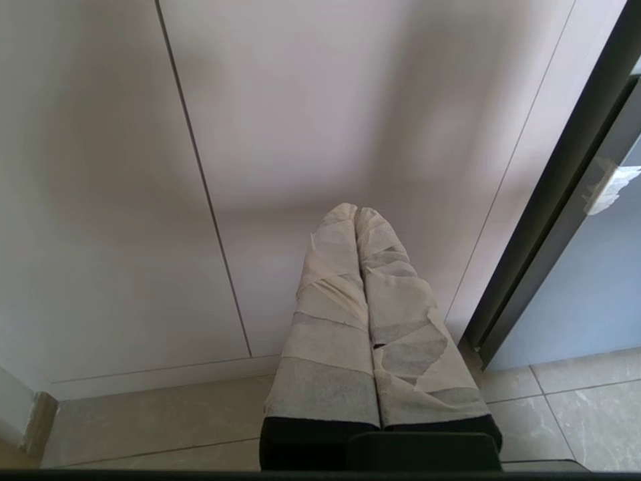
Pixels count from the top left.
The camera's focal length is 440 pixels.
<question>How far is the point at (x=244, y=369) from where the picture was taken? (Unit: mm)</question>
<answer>It's 1093 mm away.</answer>
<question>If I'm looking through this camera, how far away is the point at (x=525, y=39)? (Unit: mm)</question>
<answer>The depth is 534 mm.</answer>
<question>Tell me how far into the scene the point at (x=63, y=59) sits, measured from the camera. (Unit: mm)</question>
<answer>That's 453 mm.</answer>
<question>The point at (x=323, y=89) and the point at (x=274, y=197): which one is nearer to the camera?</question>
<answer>Closer: the point at (x=323, y=89)</answer>
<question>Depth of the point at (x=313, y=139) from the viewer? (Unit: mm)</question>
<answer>Approximately 592 mm.</answer>
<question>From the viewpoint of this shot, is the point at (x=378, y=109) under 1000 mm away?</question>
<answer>Yes.</answer>
